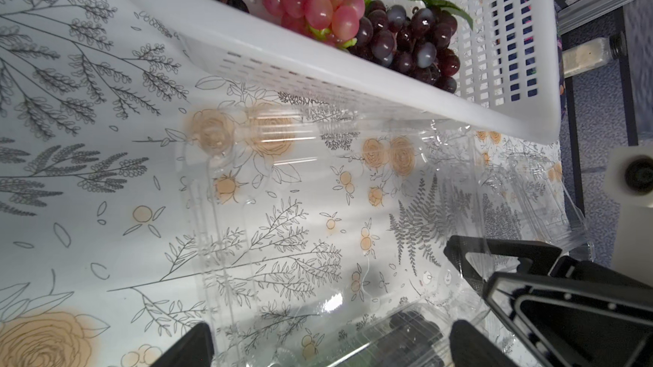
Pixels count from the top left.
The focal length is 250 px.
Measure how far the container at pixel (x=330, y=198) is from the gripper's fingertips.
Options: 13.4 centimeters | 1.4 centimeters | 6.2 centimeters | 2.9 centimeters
13.4 centimeters

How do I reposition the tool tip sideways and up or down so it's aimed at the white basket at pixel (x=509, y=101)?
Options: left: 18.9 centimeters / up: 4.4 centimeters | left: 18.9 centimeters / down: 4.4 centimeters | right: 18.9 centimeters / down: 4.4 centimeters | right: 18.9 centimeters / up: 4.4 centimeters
right: 18.9 centimeters / up: 4.4 centimeters

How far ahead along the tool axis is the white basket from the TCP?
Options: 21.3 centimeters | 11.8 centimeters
21.3 centimeters

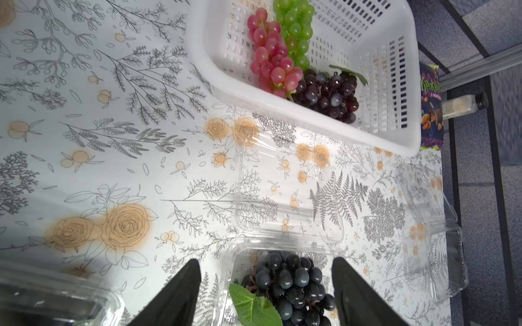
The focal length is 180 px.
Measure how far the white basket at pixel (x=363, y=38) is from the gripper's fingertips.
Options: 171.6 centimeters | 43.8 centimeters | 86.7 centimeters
43.8 centimeters

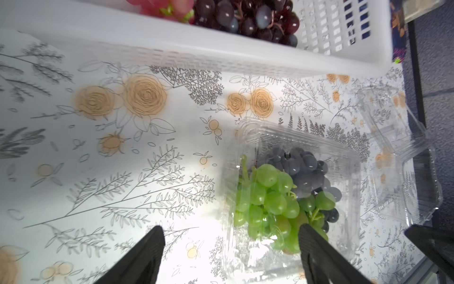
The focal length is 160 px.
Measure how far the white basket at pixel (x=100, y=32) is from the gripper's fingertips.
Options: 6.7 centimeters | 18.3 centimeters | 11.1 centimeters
11.1 centimeters

